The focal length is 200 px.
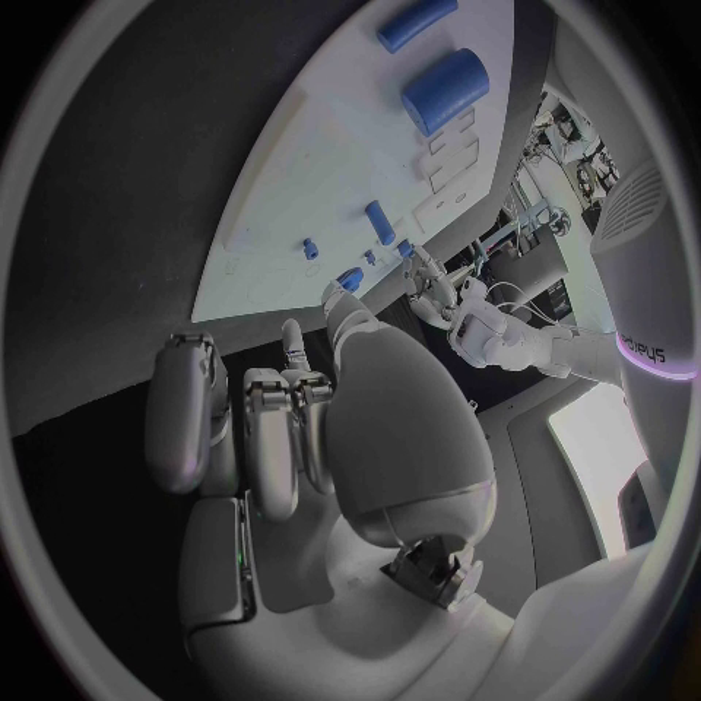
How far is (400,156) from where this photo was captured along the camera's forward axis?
0.15m

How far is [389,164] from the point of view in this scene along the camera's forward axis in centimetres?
15.0

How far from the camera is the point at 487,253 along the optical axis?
124.6 centimetres

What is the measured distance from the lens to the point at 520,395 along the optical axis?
187.7 cm

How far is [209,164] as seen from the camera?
0.09 m

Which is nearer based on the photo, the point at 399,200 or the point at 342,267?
the point at 399,200

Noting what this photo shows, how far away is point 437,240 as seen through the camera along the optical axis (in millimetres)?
423

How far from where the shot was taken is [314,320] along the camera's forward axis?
467 mm

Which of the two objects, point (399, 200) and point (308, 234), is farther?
point (399, 200)

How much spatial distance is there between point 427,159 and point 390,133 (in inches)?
2.23

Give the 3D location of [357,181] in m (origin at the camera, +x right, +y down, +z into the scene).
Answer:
(0.010, -0.114, 0.143)

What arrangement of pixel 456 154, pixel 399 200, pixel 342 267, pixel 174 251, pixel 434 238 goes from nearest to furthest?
pixel 174 251
pixel 456 154
pixel 399 200
pixel 342 267
pixel 434 238

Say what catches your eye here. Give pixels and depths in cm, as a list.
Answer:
- small blue peg [310, 249]: 17.3 cm

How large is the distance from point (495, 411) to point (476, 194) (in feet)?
8.28

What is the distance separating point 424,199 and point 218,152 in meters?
0.25

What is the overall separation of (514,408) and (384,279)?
245.5 cm

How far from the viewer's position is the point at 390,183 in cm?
17.2

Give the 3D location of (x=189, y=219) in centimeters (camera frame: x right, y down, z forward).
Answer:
(-11.4, -7.6, 10.5)
